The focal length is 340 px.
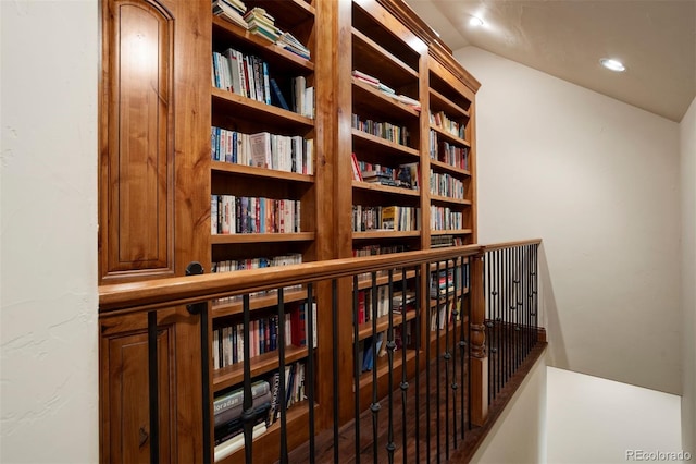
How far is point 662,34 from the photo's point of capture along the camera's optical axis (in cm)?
168

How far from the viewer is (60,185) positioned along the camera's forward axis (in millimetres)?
408

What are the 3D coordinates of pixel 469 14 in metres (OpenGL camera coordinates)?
(1.03, 1.84, -2.91)

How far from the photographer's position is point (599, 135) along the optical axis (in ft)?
10.4

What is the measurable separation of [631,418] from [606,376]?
1.15 meters

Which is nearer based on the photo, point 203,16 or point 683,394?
point 203,16

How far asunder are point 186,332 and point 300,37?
5.36ft

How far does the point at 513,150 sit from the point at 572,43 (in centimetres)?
143

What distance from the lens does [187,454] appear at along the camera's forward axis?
51.4 inches

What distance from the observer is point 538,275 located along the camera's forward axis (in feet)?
11.5

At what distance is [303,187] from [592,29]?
73.4 inches

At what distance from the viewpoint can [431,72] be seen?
2.93 m

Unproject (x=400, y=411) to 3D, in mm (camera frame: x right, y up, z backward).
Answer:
(317, -1075, -2066)

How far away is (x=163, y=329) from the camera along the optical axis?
49.7 inches

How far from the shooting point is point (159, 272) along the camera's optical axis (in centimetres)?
125

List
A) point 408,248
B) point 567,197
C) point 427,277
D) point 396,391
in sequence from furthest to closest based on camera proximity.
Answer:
point 567,197, point 408,248, point 396,391, point 427,277

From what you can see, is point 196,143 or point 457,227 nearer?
point 196,143

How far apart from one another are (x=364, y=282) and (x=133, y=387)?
1.39 metres

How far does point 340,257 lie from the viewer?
1917 mm

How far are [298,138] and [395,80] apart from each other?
1.34m

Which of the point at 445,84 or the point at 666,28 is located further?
the point at 445,84

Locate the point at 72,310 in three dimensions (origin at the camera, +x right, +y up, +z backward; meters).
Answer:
(-0.34, -0.10, -0.42)

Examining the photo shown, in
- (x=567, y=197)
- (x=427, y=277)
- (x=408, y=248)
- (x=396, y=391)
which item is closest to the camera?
(x=427, y=277)
